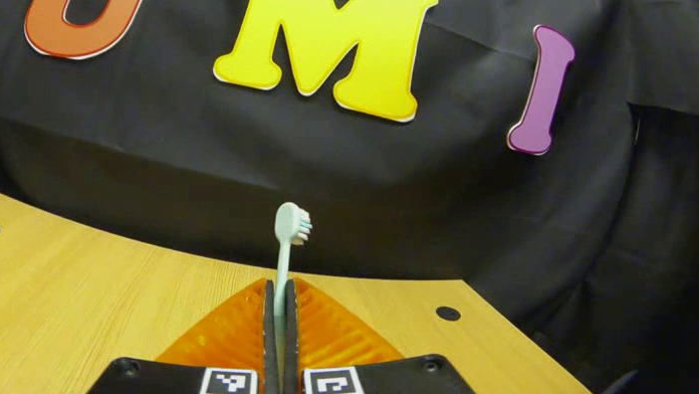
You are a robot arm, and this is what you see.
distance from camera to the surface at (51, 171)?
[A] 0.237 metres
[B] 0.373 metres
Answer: [B]
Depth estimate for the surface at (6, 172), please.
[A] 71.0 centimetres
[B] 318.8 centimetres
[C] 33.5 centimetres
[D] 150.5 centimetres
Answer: [C]
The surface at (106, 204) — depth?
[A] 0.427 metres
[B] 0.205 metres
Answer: [A]
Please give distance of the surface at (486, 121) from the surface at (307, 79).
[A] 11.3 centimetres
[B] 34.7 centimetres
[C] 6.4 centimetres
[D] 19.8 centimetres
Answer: [B]
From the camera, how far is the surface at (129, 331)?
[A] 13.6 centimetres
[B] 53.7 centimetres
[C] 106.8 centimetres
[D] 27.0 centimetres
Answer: [D]
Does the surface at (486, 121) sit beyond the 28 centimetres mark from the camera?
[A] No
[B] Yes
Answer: [B]
